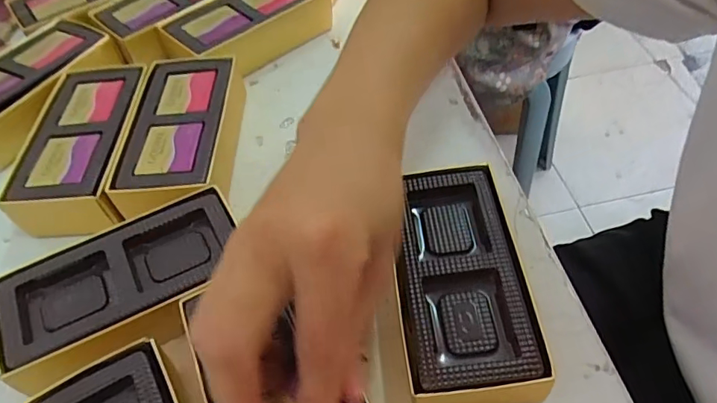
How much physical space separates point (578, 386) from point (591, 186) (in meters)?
1.126

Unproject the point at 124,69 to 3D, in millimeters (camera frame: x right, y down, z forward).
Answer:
(-151, -84, 339)

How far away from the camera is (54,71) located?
13.61 inches

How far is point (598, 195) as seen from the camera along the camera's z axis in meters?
1.214

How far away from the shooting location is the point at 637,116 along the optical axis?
52.71 inches

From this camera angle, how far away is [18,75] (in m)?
0.342

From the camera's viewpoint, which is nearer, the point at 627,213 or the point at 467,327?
the point at 467,327

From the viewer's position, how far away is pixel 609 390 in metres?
0.213

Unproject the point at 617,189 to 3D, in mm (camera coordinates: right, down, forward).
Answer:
(625, -25, 1218)

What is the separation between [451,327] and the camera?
0.700 ft

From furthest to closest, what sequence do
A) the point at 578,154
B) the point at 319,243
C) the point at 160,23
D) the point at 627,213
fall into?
the point at 578,154, the point at 627,213, the point at 160,23, the point at 319,243

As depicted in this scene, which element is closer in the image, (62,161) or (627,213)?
(62,161)

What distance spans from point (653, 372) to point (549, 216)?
2.873 feet

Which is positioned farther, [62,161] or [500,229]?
[62,161]

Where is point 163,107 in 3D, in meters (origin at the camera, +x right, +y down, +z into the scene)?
(-0.117, -0.055, 0.313)

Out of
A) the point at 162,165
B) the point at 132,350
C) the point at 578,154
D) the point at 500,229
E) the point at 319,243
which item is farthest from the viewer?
the point at 578,154

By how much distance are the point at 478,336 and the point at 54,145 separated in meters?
0.259

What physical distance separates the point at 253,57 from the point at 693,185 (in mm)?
292

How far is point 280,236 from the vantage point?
16.3cm

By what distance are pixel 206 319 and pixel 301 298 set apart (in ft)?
0.103

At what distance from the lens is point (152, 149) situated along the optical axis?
289mm

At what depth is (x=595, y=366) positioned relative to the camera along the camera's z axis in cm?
22.0

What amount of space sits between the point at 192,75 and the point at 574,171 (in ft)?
3.784
